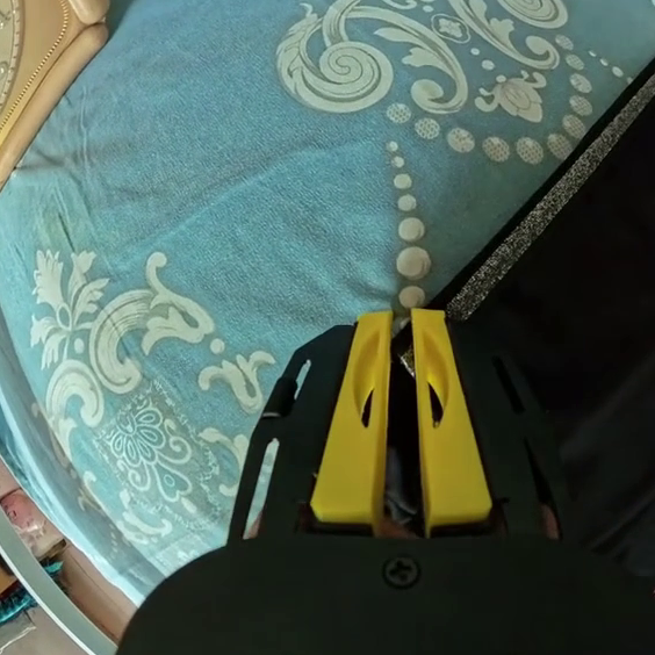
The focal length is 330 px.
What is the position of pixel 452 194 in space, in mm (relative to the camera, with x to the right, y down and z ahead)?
(79, -88, 192)

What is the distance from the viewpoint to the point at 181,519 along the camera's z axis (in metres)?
0.258

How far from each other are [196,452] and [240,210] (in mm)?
186

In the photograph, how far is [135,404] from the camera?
255mm

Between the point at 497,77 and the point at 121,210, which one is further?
the point at 121,210

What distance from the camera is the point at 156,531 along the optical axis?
266 mm

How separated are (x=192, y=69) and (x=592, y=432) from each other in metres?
0.429

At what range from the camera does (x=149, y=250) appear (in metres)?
0.239

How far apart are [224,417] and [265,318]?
0.269 feet

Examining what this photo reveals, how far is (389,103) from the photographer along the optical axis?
19.4 centimetres

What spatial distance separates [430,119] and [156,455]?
338mm

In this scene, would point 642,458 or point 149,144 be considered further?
point 149,144

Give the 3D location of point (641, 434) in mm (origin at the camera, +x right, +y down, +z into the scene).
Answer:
(235, 87, 163)

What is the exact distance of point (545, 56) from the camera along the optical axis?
163 mm

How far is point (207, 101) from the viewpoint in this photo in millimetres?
218

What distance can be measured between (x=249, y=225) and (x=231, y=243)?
0.017 meters

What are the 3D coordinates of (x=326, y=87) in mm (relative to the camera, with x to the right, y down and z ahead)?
(-9, -172, 201)

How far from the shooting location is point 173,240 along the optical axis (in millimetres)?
234

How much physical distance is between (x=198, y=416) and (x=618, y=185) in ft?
1.177

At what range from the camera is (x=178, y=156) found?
227 mm

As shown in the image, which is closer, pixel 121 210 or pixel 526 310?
pixel 526 310
